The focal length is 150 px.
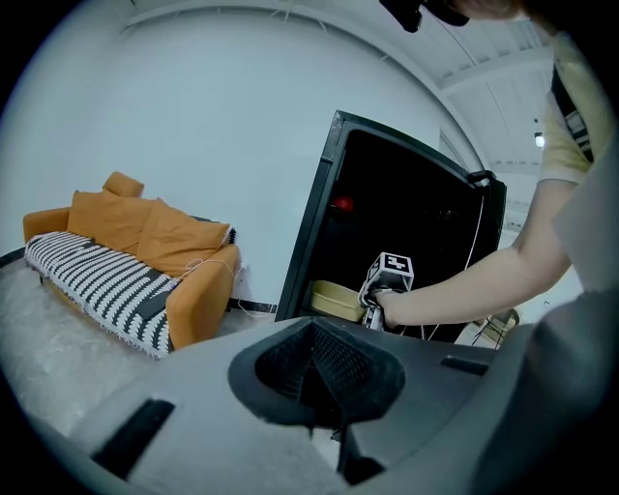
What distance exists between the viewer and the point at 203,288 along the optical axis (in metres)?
0.429

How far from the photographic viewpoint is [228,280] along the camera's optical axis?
0.763m

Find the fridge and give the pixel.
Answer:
[340,204]

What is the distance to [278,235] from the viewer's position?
96.5 cm

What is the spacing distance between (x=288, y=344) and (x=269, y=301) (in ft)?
3.641

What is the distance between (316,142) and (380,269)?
95.7 centimetres

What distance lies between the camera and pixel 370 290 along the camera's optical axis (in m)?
0.306

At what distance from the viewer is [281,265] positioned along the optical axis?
102.5 centimetres

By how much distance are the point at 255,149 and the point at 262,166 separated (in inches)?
4.92

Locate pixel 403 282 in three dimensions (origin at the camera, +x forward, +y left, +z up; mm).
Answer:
(262, -190, -73)

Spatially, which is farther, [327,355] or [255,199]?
[255,199]

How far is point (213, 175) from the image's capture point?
77.5cm

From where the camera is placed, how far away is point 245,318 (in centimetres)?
97.4

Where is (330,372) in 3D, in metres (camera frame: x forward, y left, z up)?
(0.084, -0.014, -0.089)

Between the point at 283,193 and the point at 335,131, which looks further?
the point at 283,193

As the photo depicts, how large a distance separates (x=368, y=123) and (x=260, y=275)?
40.22 inches

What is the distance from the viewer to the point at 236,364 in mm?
50

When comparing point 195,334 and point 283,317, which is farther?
point 195,334
